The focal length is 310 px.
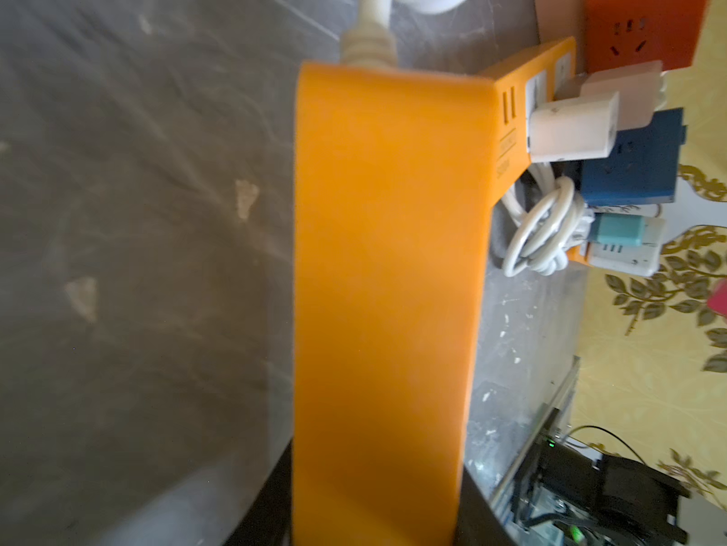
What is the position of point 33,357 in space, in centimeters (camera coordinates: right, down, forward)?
(-6.9, 1.6, 6.4)

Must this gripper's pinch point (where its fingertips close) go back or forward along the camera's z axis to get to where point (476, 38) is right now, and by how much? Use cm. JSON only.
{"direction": "forward", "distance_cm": 6.9}

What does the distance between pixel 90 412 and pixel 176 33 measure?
8.6 centimetres

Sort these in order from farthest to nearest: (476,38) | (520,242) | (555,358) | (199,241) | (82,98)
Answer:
(555,358) > (520,242) > (476,38) > (199,241) > (82,98)

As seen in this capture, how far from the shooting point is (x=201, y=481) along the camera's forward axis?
0.095 m

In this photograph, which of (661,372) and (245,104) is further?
(661,372)

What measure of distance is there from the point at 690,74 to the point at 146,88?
0.822 meters

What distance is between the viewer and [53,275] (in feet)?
0.209

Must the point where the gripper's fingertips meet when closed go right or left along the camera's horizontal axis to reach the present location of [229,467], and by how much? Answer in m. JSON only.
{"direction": "left", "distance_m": 0.044}

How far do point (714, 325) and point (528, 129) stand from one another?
0.675 m

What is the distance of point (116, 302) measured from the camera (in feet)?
0.237

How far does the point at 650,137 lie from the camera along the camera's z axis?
8.80 inches

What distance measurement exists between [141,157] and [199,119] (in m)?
0.017

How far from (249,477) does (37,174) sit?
10.0cm

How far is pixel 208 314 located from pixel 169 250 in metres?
0.020

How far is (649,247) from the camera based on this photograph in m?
0.308

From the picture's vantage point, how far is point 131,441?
8.0 cm

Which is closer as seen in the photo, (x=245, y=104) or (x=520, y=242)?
(x=245, y=104)

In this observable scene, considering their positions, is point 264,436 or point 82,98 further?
point 264,436

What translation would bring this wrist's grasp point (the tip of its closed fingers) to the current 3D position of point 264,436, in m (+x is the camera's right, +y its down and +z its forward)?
(-0.035, 0.006, 0.012)

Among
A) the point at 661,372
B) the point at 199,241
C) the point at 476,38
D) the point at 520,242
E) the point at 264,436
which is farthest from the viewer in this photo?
the point at 661,372

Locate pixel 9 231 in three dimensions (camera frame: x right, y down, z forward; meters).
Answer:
(-0.068, -0.007, 0.058)

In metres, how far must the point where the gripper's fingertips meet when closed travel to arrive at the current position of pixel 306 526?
0.037

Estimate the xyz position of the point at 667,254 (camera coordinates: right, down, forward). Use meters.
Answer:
(0.573, -0.033, 0.570)

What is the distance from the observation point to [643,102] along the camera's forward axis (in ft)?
0.527

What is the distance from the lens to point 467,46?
0.527 feet

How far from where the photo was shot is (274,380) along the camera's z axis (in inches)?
4.24
